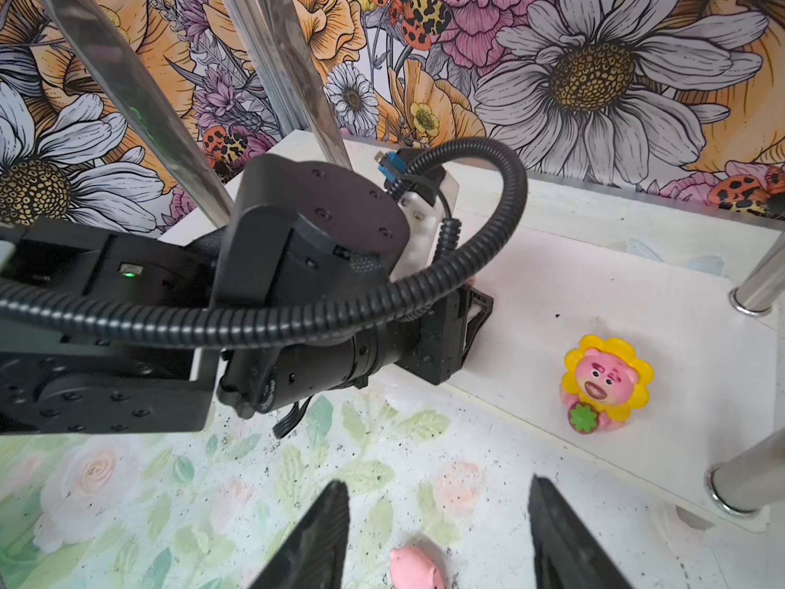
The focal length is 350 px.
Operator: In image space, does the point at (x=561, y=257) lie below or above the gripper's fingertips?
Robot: Above.
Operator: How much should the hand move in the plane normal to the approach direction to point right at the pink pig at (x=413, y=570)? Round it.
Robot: Left: 1in; down: 8in.
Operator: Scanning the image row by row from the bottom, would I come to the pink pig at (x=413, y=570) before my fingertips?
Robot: Yes.
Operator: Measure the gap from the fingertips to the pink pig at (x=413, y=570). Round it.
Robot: Roughly 9in.
